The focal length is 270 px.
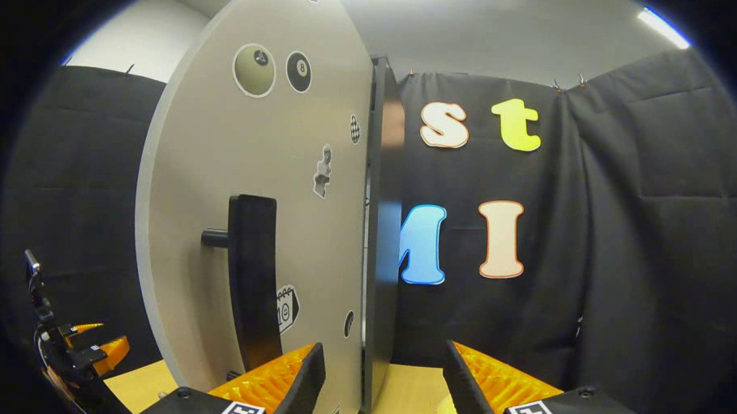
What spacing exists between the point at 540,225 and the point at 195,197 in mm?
954

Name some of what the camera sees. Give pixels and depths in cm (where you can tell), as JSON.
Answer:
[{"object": "door", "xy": [244, 209], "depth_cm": 12.9}, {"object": "black vertical handle", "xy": [252, 274]}]

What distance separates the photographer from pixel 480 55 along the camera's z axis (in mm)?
997

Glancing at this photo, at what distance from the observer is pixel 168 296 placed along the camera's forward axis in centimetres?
10.1

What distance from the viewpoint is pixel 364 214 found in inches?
15.15

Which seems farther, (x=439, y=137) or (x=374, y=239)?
(x=439, y=137)

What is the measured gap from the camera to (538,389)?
62 millimetres

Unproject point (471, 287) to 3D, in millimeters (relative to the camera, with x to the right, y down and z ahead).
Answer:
(350, 303, 781)

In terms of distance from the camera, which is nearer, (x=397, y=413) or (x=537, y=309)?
(x=397, y=413)

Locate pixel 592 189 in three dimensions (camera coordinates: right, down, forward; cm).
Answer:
(75.8, -10.4, 63.5)

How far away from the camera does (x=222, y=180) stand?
14.9 cm

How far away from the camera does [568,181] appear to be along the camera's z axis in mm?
742

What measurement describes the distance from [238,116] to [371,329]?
381 millimetres

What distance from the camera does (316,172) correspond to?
0.259m

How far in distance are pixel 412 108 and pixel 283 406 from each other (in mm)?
1055

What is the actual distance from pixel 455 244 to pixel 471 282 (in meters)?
0.161

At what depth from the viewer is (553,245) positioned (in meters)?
0.724

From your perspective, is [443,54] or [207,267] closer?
[207,267]
